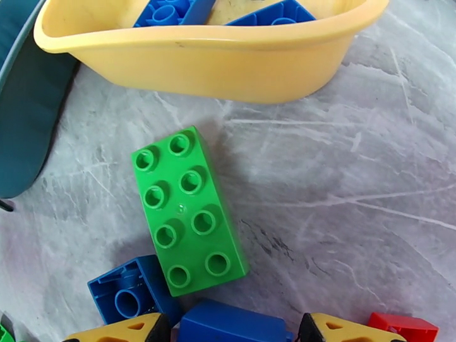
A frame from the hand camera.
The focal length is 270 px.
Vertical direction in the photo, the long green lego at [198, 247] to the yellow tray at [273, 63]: up.
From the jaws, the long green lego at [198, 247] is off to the left as seen in the photo.
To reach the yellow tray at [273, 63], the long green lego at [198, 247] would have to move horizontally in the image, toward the right.
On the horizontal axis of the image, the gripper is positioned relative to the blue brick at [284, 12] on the left.
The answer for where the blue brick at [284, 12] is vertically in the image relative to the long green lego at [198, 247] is up.
